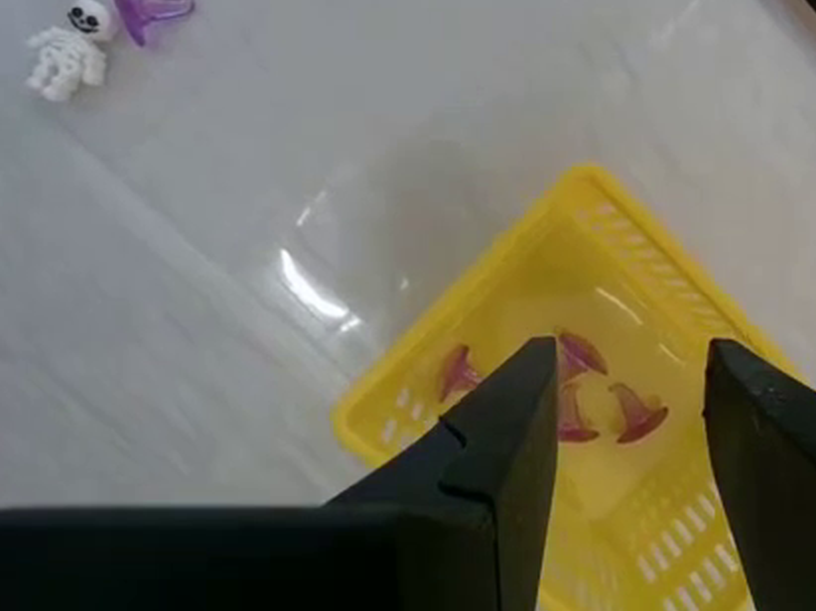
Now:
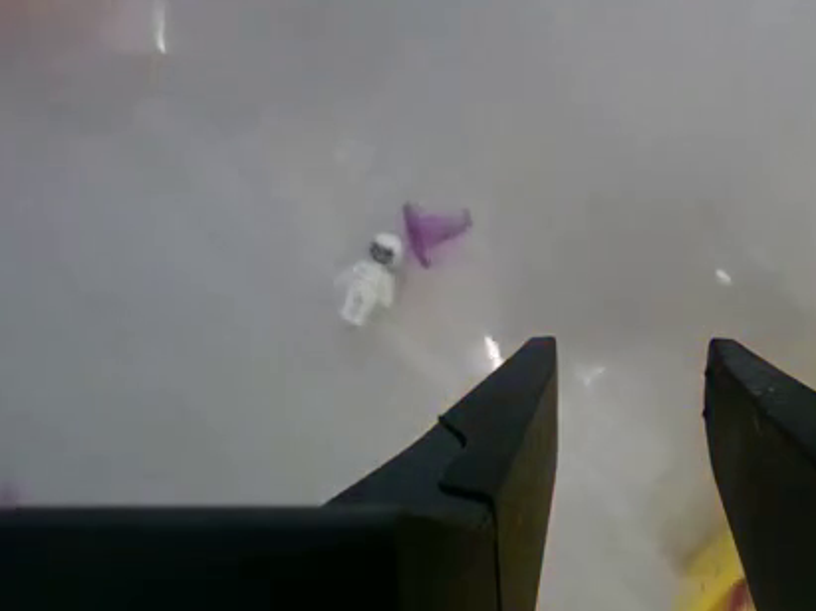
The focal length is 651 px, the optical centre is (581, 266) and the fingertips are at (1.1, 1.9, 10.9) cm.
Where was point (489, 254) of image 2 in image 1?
[214, 41]
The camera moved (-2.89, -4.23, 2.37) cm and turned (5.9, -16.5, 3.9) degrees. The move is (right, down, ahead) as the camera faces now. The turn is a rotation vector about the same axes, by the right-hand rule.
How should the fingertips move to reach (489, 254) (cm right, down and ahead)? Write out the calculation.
Match in image 1: (214, 41)
Lens distortion: small
Corrected for the turn = (214, 41) rotated by (-5.9, 16.5, -3.9) degrees = (428, 150)
Parallax in y = 150 - 254 = -104 px
Pixels from centre = 150 - 266 = -116 px
Depth = (focal length * move down - pixels from centre * move ahead) / parallax = (651 * (-4.23) - (-116) * 2.37) / (-104) = (-2753.73 - (-274.92)) / (-104) = -2478.81 / (-104) = 23.8 cm
Right of the camera = (x - centre x) * depth / focal length = (489 - 581) * 23.8 / 651 = -3.4 cm
Down from the camera = (y - centre y) * depth / focal length = (254 - 266) * 23.8 / 651 = -0.4 cm
Offset = (right, down, depth) - fingertips = (-3.4, -0.4, 23.8) - (1.1, 1.9, 10.9) = (-4.5, -2.3, 12.9) cm
Would closing now pinch that exact spot? no
